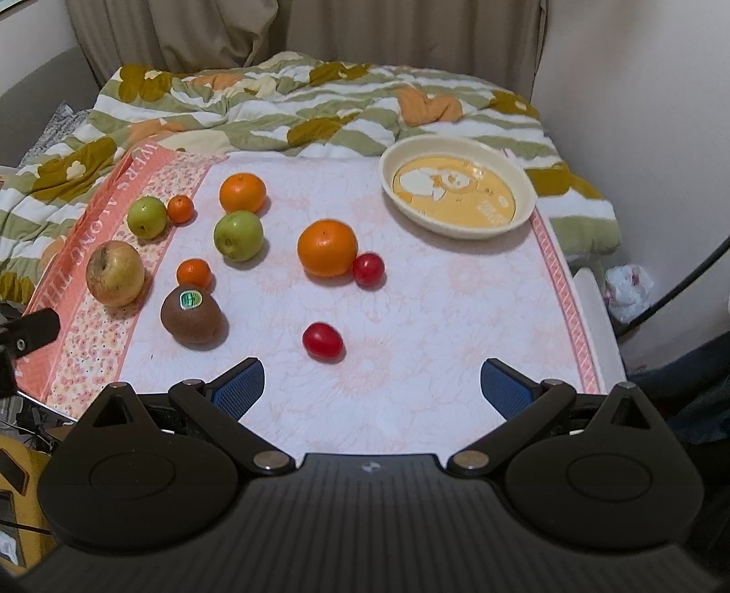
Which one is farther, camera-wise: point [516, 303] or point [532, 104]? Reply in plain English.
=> Of point [516, 303] and point [532, 104], the one farther from the camera is point [532, 104].
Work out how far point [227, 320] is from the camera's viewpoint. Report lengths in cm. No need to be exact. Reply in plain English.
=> The range from the camera to point [227, 320] is 31 cm.
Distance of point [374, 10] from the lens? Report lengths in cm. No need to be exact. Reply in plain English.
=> The picture puts point [374, 10] at a depth of 110 cm.
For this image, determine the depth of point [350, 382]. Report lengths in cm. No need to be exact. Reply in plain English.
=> The camera sees point [350, 382] at a depth of 28 cm.
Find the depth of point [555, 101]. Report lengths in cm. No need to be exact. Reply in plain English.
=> Point [555, 101] lies at roughly 104 cm from the camera.
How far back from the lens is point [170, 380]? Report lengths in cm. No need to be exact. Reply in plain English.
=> Point [170, 380] is at a depth of 27 cm.
